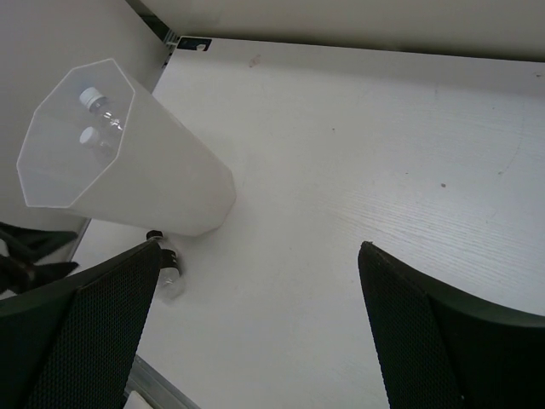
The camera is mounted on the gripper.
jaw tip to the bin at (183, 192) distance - 381 millimeters
